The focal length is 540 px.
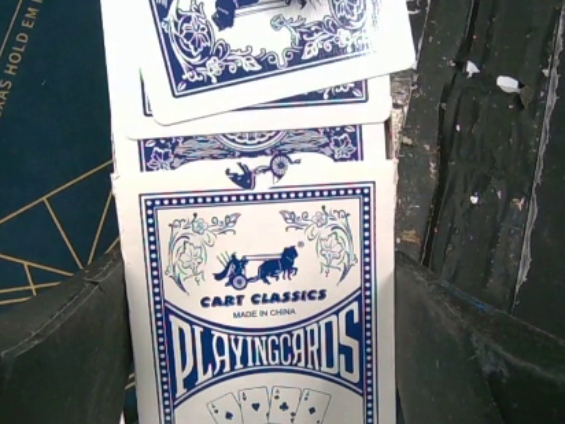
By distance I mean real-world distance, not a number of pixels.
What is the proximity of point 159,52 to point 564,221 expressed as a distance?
13.63 inches

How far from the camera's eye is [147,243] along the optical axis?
12.3 centimetres

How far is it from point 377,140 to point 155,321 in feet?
0.221

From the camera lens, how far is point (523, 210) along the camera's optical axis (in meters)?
0.380

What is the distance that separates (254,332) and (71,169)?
267 mm

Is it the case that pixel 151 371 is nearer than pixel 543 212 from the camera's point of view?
Yes

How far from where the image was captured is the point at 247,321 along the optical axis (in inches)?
5.01

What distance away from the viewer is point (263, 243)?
0.126 meters

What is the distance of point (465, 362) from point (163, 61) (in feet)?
0.287

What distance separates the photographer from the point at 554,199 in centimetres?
38.1

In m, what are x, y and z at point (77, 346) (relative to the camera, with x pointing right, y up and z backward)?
(-0.036, -0.023, -0.093)

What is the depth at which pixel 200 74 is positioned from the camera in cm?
12.1

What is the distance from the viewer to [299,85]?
0.123 m

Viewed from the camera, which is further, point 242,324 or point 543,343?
point 242,324

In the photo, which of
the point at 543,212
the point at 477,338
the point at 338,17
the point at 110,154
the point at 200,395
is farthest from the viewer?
the point at 543,212

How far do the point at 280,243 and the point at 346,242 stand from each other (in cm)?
1.6

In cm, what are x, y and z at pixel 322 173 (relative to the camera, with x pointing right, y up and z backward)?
(0.9, 0.9, -12.6)

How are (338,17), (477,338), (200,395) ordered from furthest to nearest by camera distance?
(338,17)
(477,338)
(200,395)

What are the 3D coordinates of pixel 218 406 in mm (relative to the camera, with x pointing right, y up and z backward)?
(-10, -30, -83)

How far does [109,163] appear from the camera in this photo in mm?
355

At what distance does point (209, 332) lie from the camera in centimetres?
8.8

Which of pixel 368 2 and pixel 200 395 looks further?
pixel 368 2

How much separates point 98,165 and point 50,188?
0.035 meters
